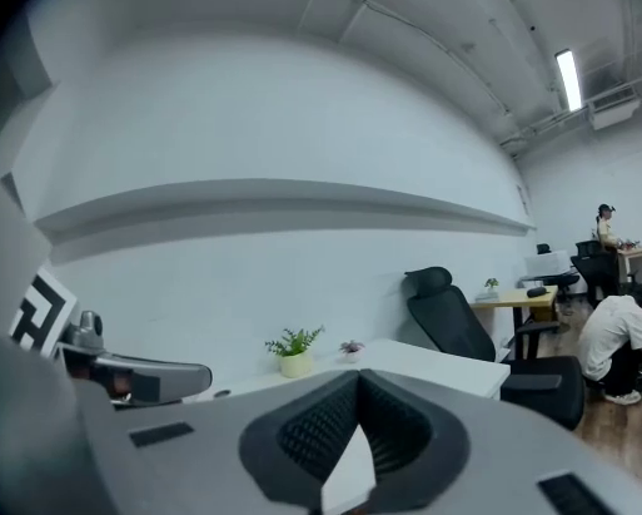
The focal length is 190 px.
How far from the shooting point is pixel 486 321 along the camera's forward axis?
1.26 metres

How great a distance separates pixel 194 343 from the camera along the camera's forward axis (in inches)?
25.07

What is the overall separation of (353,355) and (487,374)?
0.45 metres

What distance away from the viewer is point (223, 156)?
26.93 inches

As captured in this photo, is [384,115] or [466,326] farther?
[384,115]

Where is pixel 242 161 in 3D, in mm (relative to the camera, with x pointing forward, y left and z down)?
(704, 316, -377)

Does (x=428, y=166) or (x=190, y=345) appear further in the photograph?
(x=428, y=166)

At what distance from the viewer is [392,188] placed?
36.76 inches

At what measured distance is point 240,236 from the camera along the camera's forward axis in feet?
2.60

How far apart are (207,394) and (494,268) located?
2.51 metres

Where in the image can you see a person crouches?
(627, 333)

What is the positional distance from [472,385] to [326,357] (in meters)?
0.58

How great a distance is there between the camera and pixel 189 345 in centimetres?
62.9

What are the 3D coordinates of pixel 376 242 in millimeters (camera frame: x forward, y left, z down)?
(1014, -303, -87)

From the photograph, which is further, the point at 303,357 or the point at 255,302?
the point at 255,302

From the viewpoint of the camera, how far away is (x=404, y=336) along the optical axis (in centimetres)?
93.8

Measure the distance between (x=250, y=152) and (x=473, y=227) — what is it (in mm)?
1929

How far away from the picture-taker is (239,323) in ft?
2.34
